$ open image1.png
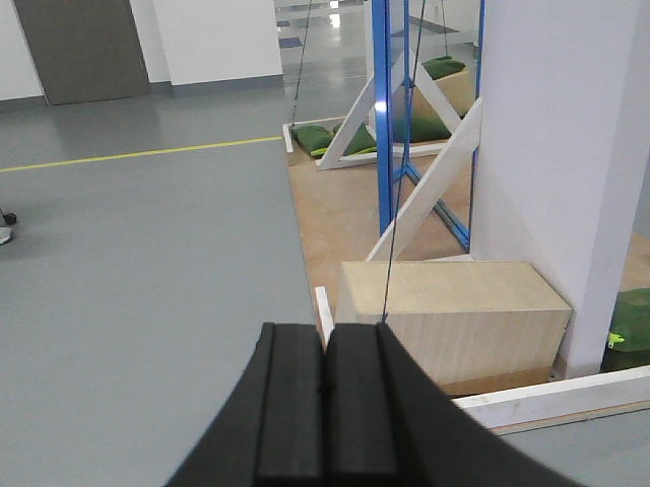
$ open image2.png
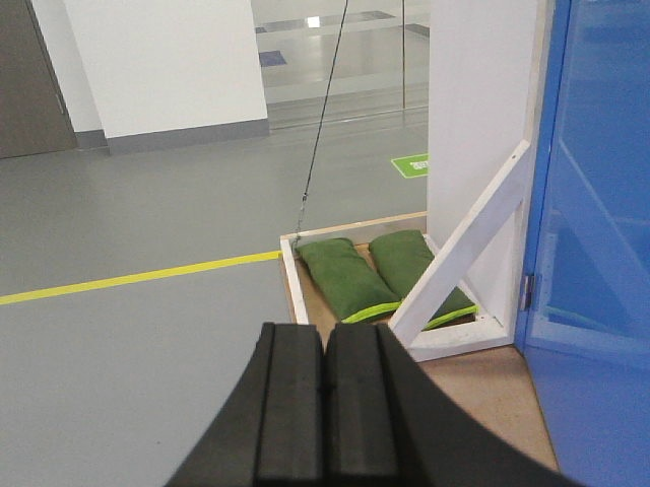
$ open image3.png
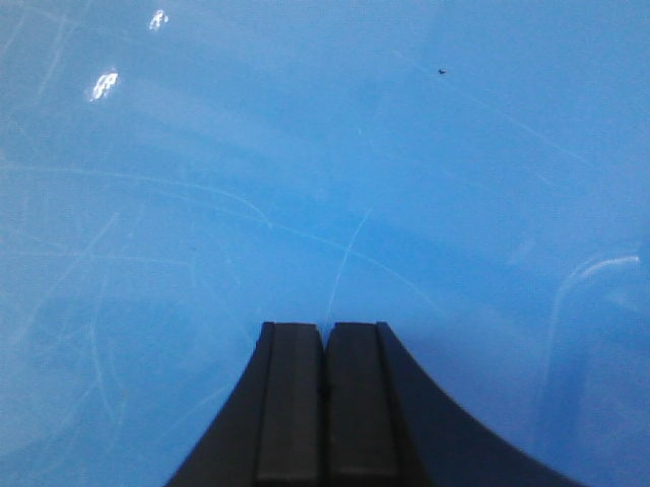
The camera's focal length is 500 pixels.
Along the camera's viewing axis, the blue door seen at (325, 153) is 0.14 m out.
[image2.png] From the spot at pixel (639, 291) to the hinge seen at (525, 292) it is 0.51 m.
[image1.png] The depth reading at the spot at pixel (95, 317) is 1.70 m.
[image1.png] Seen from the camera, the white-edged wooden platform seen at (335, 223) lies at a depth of 2.10 m.
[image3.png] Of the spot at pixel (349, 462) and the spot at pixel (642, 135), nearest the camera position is the spot at pixel (349, 462).
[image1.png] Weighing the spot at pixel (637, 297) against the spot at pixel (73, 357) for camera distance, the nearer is the spot at pixel (637, 297).
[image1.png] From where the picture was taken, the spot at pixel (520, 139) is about 1.26 m away.
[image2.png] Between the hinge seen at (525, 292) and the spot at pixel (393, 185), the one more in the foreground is the hinge seen at (525, 292).
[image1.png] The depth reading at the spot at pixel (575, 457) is 1.07 m.
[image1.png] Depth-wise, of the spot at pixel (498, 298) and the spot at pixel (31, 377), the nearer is the spot at pixel (498, 298).
